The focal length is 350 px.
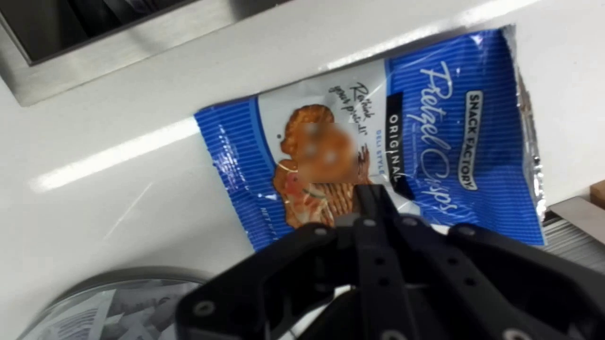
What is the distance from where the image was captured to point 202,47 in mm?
188

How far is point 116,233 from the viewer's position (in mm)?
226

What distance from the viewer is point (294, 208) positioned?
8.29 inches

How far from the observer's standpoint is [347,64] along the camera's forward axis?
19.9 centimetres

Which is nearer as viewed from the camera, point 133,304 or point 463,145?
point 463,145

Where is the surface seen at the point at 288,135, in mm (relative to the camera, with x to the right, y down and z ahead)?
(-10, -21, 197)

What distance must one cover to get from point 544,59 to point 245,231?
0.701 feet

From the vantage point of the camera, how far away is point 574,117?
222 millimetres

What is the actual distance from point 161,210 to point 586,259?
26.2 centimetres

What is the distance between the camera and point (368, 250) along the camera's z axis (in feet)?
0.33

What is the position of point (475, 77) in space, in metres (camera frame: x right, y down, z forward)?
(0.089, -0.049, 0.180)

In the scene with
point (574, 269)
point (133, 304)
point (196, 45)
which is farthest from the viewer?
point (133, 304)

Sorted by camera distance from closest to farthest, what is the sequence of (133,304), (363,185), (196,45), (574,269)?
(574,269) → (363,185) → (196,45) → (133,304)

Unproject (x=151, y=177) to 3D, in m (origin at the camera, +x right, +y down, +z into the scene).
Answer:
(-0.095, 0.004, 0.213)

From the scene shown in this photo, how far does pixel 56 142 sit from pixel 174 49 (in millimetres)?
90

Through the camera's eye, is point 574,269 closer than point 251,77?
Yes

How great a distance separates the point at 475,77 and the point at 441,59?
0.79 inches

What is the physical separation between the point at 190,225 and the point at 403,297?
0.580ft

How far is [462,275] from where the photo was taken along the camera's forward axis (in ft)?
0.30

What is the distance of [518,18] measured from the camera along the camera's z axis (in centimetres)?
19.7

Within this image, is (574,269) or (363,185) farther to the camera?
(363,185)

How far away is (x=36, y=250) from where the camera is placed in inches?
8.89

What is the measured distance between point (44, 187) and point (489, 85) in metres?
0.26
